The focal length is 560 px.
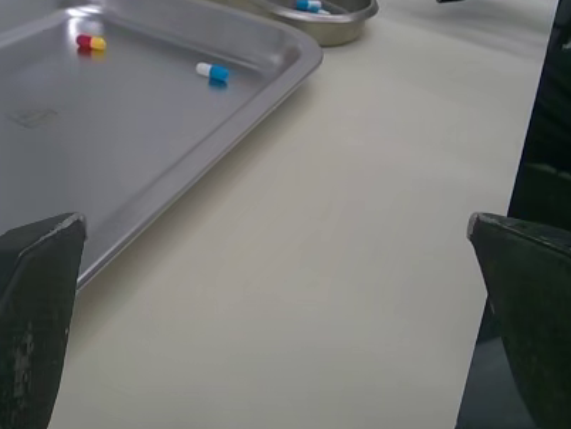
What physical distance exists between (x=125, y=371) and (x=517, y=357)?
0.120m

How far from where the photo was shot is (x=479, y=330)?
21.4 cm

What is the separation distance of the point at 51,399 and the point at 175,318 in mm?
110

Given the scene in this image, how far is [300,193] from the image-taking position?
10.16 inches

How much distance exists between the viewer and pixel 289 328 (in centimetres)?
19.7

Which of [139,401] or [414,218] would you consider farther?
[414,218]

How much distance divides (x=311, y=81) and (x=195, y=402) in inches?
9.18

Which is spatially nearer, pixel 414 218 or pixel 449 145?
pixel 414 218

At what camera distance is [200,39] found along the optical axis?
360 mm

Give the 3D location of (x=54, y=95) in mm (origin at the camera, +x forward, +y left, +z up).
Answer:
(290, 126, 64)

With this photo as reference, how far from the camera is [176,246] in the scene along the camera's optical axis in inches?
8.57

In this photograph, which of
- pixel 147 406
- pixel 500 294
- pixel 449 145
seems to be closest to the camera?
pixel 500 294

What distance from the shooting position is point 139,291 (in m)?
0.197

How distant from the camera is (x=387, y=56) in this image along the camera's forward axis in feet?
1.307

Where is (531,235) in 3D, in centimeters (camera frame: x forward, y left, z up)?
(9.0, -3.8, -0.3)

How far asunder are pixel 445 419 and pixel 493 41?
0.352 m

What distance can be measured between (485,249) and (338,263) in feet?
0.411

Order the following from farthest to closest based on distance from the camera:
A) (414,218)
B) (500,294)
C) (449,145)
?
(449,145), (414,218), (500,294)

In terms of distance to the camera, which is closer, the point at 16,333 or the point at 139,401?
the point at 16,333

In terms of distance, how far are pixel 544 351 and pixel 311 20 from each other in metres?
0.325

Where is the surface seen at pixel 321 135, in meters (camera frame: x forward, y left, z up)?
(0.301, -0.019, 0.042)

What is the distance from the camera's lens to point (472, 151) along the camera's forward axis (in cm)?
31.4

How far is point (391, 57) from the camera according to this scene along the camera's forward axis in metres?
0.397
